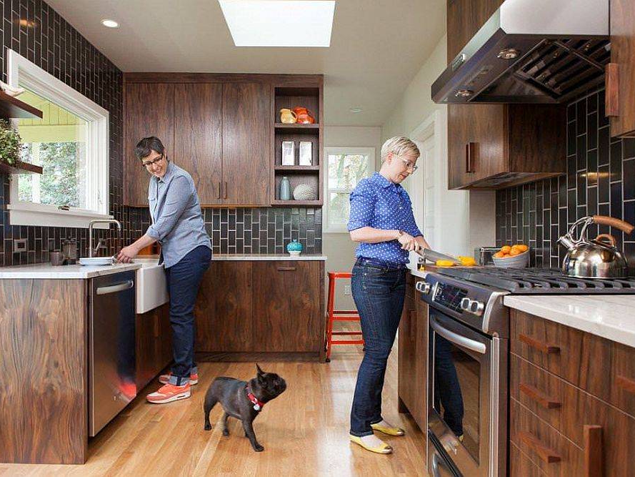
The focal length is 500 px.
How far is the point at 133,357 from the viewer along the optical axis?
9.24 ft

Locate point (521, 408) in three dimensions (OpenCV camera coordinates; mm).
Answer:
(534, 446, 1326)

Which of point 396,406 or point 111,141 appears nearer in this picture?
point 396,406

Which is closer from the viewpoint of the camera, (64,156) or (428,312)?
(428,312)

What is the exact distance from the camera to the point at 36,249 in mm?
2893

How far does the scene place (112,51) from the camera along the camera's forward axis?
3.87m

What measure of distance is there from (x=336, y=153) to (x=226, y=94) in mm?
2382

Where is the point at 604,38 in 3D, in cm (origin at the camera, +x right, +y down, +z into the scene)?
(86, -60, 152)

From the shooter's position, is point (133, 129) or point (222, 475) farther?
point (133, 129)

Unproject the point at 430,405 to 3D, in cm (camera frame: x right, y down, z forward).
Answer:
(47, 69, 210)

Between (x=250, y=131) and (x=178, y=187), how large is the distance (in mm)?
1476

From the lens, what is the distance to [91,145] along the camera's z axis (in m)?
3.83

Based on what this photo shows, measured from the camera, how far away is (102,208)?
3871 millimetres

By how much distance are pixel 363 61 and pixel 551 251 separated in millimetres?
2399

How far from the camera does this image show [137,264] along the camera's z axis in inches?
114

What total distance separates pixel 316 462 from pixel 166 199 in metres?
1.77

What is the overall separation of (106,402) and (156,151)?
56.6 inches

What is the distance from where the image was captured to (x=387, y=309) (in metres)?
2.27

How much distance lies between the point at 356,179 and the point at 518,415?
5.34m

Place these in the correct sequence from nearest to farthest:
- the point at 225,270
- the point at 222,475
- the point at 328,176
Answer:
the point at 222,475, the point at 225,270, the point at 328,176

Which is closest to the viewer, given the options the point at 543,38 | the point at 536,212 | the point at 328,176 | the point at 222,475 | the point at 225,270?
the point at 543,38

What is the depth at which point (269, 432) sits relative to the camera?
258cm

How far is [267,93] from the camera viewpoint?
4395 millimetres
